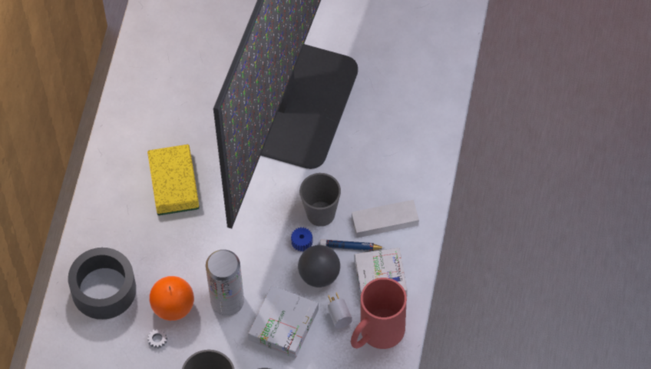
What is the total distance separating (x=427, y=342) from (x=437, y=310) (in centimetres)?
6.8

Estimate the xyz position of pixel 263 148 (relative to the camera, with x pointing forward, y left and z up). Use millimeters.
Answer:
(3517, 100, 58)

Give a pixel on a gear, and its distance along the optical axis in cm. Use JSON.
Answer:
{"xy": [302, 239], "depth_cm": 342.7}

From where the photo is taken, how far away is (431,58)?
11.828 feet

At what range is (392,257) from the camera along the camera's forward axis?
3401 mm

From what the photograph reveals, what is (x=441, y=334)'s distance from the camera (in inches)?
160.26

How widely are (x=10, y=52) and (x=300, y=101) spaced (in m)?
0.516

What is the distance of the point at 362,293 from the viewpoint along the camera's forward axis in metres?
3.281

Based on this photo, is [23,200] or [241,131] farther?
[23,200]

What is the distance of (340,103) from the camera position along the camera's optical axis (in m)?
3.555

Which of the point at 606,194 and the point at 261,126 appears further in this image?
the point at 606,194

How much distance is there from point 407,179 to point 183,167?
36.2 cm

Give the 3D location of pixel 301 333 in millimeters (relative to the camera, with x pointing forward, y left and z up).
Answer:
(3344, 37, -229)

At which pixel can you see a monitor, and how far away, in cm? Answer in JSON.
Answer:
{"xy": [278, 98], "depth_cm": 341.3}

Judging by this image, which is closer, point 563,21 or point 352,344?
point 352,344

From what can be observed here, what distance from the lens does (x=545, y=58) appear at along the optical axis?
4353mm

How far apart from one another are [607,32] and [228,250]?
1.364 m

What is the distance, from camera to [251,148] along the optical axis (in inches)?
130.61

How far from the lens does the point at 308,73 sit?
358.3 cm
